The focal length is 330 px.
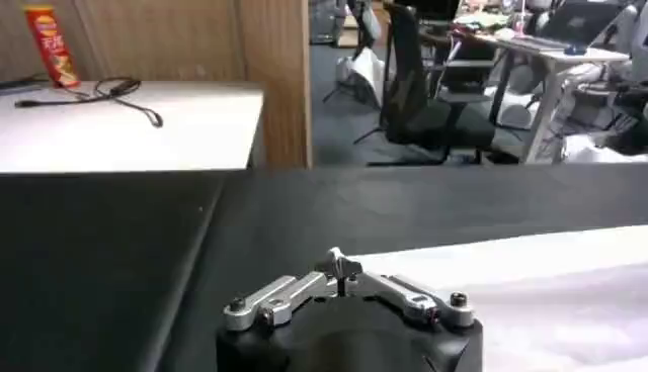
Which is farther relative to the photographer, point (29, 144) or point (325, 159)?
point (325, 159)

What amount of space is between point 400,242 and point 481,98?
1.24 metres

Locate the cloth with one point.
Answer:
[528, 292]

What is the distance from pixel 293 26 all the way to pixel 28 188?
0.68 metres

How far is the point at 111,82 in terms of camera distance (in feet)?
3.44

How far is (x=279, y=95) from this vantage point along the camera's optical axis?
1.06 meters

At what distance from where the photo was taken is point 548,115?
1.68 meters

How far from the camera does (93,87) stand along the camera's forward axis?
39.51 inches

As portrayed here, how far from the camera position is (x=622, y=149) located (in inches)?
73.24

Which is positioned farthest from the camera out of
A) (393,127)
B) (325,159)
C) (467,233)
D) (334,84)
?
(334,84)

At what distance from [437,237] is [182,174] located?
416 mm

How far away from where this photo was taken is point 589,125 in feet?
9.17

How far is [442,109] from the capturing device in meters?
1.55

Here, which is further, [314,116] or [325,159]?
[314,116]

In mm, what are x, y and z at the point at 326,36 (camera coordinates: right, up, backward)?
(86, 2579, -5741)

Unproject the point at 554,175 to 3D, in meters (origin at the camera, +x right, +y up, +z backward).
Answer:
(0.395, 0.019, -0.562)

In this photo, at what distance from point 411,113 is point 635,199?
1.15 meters

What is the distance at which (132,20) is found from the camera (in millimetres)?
1097
